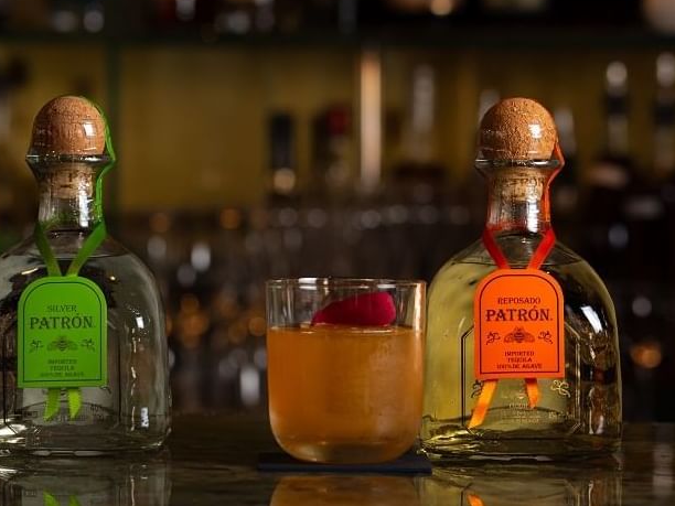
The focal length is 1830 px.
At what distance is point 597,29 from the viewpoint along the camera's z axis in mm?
2626

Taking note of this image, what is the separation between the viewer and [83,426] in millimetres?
1030

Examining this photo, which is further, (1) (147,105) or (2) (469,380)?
(1) (147,105)

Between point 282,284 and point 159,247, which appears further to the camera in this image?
point 159,247

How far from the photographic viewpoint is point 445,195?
264cm

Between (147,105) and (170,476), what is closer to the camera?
(170,476)

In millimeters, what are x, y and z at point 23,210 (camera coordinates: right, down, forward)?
(-468, -64, 2752)

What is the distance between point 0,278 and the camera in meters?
1.04

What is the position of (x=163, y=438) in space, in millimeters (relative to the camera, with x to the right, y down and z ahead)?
(-98, 105, 1043)

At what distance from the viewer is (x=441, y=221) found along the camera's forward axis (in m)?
2.60

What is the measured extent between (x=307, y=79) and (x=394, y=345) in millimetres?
1879

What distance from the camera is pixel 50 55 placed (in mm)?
2784

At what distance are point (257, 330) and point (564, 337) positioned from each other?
157 cm

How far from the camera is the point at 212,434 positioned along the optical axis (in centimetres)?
115

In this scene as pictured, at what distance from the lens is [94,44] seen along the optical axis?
2667mm

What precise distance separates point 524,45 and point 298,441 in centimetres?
171

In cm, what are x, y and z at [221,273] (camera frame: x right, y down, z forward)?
(-17, 3, 262)

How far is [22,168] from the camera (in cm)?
278

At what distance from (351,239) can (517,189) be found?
5.14 ft

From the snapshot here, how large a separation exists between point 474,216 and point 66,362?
5.30 feet

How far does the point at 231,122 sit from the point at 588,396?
73.7 inches
